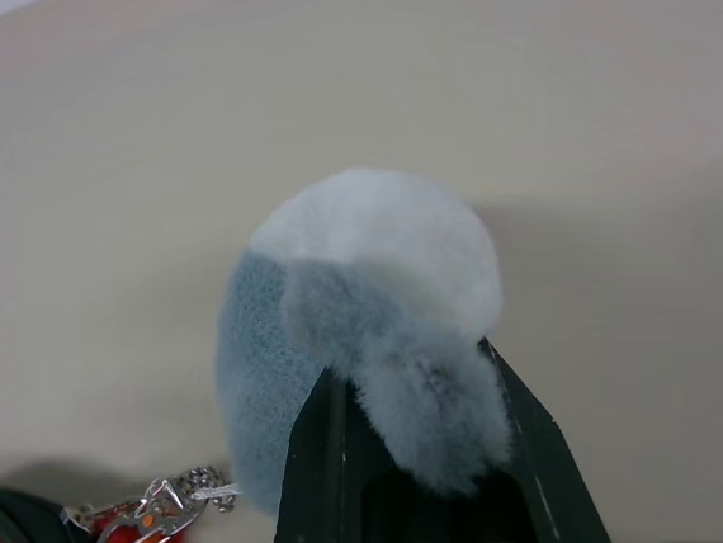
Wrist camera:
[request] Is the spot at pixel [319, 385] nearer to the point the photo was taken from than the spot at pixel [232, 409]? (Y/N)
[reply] Y.
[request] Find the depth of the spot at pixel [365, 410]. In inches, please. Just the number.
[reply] 2.5
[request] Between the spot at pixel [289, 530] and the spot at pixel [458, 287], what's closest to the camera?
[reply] spot at pixel [289, 530]
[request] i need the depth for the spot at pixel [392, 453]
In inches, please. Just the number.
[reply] 2.4
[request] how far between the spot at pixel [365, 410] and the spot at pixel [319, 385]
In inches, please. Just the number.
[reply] 0.3
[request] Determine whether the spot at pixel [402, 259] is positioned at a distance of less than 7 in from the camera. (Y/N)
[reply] Y.
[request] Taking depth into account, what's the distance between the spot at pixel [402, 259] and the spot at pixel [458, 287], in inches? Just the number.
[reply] 0.4
